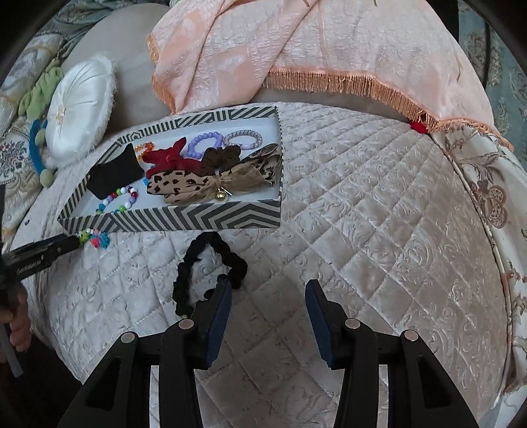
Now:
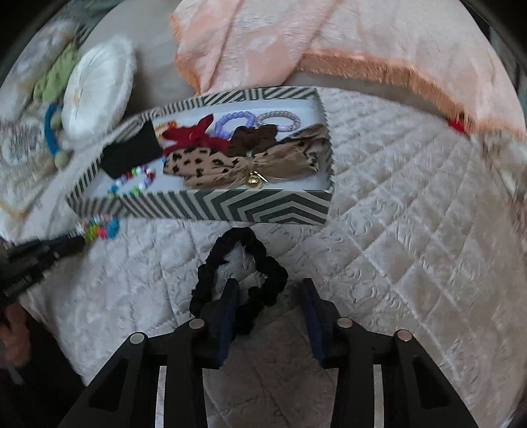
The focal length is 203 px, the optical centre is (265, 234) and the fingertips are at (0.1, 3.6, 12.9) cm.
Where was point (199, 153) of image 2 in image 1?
[175, 175]
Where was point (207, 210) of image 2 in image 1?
[184, 222]
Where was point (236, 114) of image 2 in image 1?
[206, 135]
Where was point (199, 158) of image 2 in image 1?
[175, 179]
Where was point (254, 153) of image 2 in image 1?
[221, 171]
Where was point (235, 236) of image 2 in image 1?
[205, 239]
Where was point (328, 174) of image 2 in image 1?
[279, 186]
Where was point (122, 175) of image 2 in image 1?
[108, 196]
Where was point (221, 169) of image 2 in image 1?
[194, 187]
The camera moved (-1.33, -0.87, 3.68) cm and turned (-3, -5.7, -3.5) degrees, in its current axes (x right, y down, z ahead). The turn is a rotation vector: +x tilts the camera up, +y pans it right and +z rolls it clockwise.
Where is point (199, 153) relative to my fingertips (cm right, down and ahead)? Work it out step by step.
Match in image 1: (175, 175)
Lens distortion: too large to triangulate
Depth by eye: about 15.2 cm
Right of the camera: about -5.5 cm
Down from the camera: about -6.6 cm
From the fingertips = (right, down, depth) - fingertips = (-5.5, -6.6, 15.2) - (0.1, 3.6, 12.9) = (-5.6, -10.2, 2.3) cm
Would the fingertips close on that exact spot? no
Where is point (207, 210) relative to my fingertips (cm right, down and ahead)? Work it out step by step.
Match in image 1: (184, 222)
Lens distortion: small
Corrected for the turn = (184, 222) rotated by (3, 5.7, 3.5) degrees = (207, 208)
Disparity in y = 208 - 210 = -2 px, too small to triangulate
Depth by eye: about 14.5 cm
Right of the camera: about -4.3 cm
Down from the camera: about -1.7 cm
From the fingertips = (right, down, depth) - fingertips = (-4.3, -1.7, 14.5) - (0.1, 3.6, 12.9) = (-4.4, -5.3, 1.6) cm
Would the fingertips close on that exact spot? no
